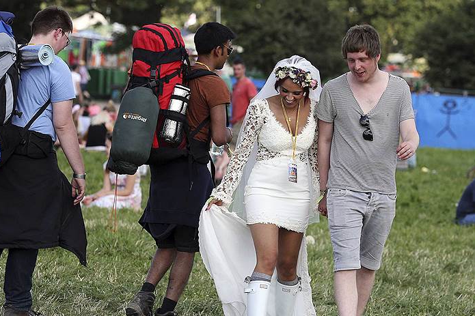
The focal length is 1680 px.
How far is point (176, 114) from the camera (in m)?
10.30
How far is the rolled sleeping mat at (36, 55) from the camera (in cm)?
1025.8
